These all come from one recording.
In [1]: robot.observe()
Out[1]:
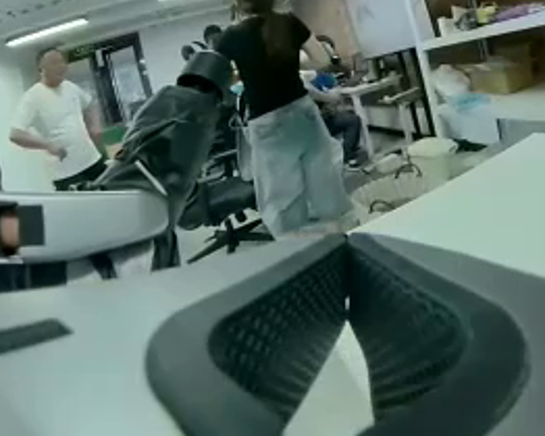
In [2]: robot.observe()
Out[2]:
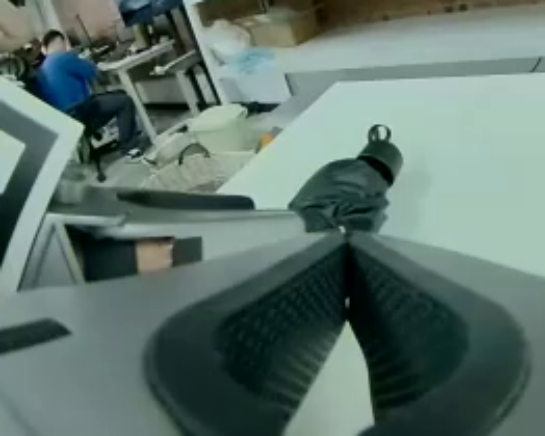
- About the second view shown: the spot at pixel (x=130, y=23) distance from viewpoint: 2.08 m
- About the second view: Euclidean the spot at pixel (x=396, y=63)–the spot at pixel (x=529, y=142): 0.90 m
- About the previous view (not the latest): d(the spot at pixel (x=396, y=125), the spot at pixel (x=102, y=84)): 4.50 m
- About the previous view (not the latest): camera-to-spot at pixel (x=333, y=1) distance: 3.44 m
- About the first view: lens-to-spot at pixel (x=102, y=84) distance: 4.64 m
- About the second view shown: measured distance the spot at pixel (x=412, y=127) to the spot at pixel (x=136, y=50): 2.86 m
